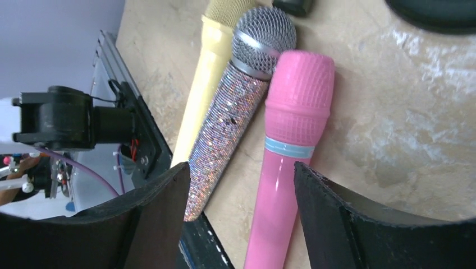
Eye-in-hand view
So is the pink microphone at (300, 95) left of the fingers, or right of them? Right, as far as I can tell.
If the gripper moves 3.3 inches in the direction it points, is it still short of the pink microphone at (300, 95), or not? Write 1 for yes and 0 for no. 0
